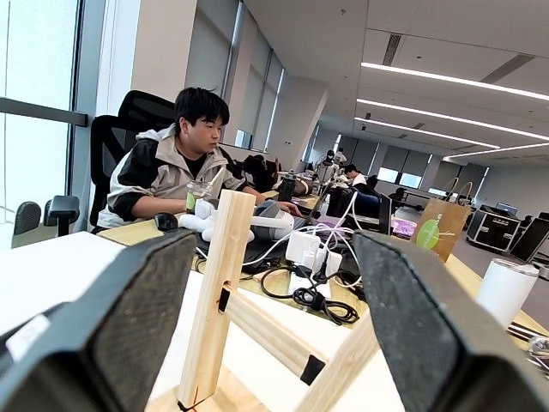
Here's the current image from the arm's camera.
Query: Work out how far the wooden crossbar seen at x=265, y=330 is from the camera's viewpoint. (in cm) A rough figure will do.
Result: 23 centimetres.
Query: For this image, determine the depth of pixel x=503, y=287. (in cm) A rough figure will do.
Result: 58 centimetres.
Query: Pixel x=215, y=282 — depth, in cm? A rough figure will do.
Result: 25 centimetres.
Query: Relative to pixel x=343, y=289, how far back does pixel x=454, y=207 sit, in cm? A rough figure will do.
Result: 48 centimetres.
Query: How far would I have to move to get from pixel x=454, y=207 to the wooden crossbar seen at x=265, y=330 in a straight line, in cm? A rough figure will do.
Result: 122 centimetres.
